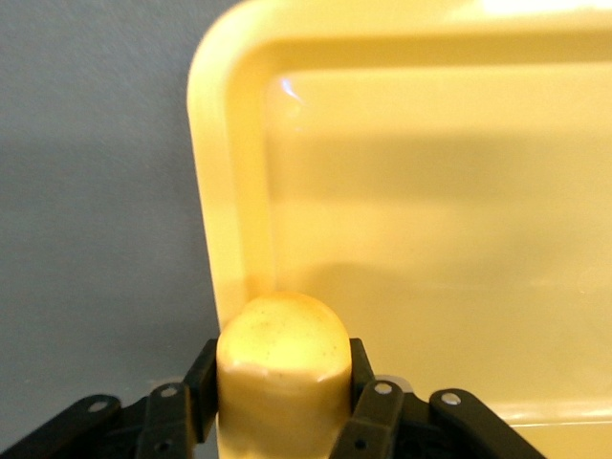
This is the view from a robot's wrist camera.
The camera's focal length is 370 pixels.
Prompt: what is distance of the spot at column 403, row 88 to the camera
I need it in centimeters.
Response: 15.8

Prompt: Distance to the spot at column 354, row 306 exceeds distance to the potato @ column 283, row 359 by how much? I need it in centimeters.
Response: 7.8

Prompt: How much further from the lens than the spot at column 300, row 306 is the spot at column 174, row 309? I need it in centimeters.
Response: 6.6

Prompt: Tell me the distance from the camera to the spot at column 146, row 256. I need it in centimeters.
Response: 18.6

